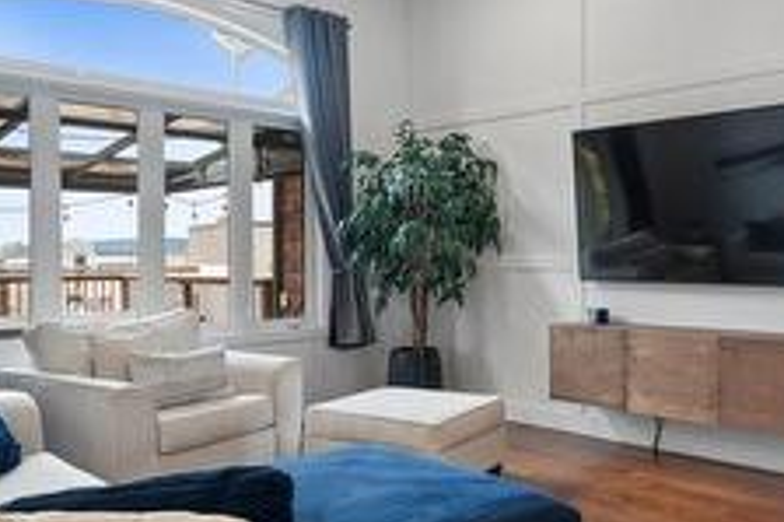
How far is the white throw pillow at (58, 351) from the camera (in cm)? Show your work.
Opposite edges: (22, 337), (95, 337)
True size ≈ 31.8 cm
Size in pixels = 95 - 22 = 73 px
Focal length ≈ 770 px
Depth = focal length * true size / size in pixels = 770 * 31.8 / 73 = 335.4 cm
